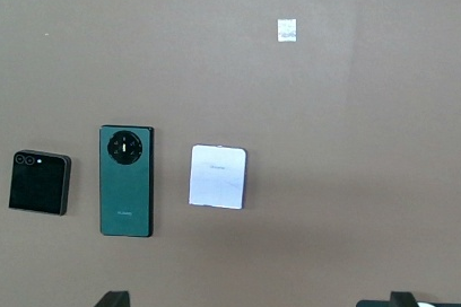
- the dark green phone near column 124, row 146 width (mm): 74
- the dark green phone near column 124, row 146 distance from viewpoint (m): 0.60
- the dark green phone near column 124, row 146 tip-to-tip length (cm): 16
